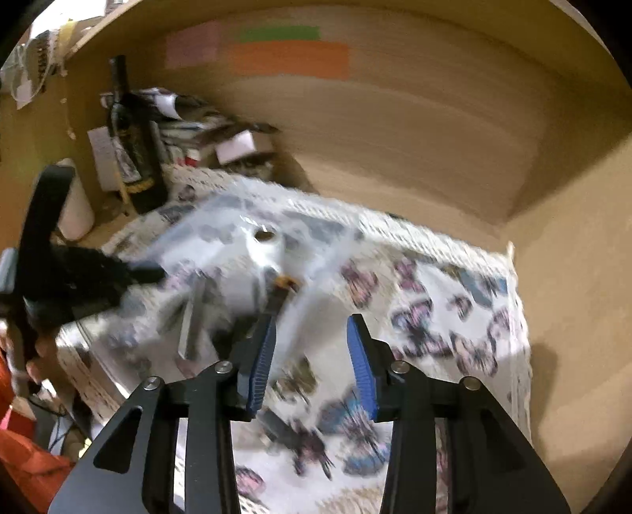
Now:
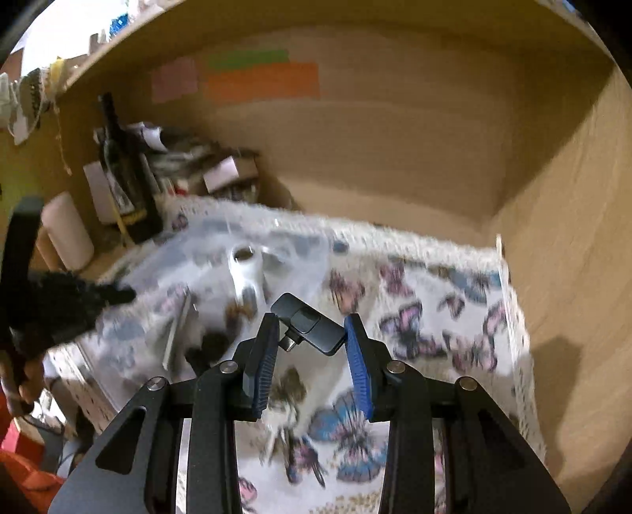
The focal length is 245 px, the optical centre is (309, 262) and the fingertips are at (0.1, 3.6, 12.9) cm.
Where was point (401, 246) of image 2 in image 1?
[415, 241]
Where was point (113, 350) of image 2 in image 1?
[112, 330]
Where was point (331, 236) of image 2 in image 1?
[347, 223]
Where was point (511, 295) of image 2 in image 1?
[517, 303]
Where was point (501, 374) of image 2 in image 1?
[499, 379]
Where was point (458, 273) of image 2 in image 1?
[468, 273]
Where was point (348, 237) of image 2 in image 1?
[364, 226]
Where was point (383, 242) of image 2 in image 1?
[398, 235]
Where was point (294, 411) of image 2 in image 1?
[304, 402]
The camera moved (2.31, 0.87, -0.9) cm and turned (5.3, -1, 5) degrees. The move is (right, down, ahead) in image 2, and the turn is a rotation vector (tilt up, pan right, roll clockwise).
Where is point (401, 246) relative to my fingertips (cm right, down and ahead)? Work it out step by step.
Match in image 1: (415, 241)
Lens distortion: too large to triangulate
Estimated depth ~ 33.3 cm
Right of the camera ~ 13.1 cm
Down from the camera ~ -2.3 cm
From the fingertips = (right, down, depth) - fingertips = (13.1, -2.3, 33.3) - (0.1, 3.6, 12.9) = (13.0, -5.9, 20.4) cm
Between the fingers? no
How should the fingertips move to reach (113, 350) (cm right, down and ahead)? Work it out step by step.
Match in image 1: (112, 330)
Lens distortion: too large to triangulate
Estimated depth ~ 20.6 cm
Right of the camera ~ -23.3 cm
Down from the camera ~ 10.5 cm
From the fingertips = (right, down, depth) - fingertips = (-23.3, 10.5, 20.6) - (0.1, 3.6, 12.9) = (-23.4, 6.9, 7.7) cm
Between the fingers? no
